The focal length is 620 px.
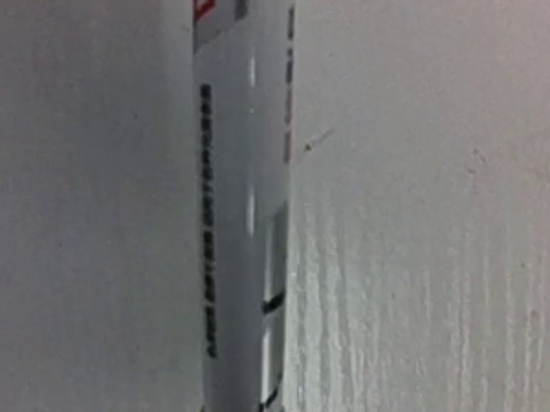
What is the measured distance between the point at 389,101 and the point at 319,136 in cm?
1.7

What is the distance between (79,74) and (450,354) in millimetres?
103

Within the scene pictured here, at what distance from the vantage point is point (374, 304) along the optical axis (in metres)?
0.14

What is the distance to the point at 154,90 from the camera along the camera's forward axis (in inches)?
4.82

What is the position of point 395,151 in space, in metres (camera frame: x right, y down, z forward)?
(0.026, -0.012, 0.132)

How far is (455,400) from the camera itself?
142 mm

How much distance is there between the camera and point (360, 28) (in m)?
0.13

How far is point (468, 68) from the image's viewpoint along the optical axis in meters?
0.13

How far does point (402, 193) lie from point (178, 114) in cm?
5.0

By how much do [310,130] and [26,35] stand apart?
6.2cm

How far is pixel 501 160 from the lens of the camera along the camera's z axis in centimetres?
13.6

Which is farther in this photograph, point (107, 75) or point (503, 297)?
point (503, 297)

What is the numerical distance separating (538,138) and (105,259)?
0.331 feet

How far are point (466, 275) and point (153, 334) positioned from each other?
7.1 centimetres

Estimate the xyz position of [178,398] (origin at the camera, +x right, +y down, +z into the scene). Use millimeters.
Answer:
(-21, 42, 131)

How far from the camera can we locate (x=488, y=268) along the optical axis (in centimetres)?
13.9

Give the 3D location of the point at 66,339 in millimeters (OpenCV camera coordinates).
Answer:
(-44, 28, 125)

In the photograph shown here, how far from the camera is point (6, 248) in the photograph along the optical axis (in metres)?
0.12

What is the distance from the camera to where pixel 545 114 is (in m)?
0.14
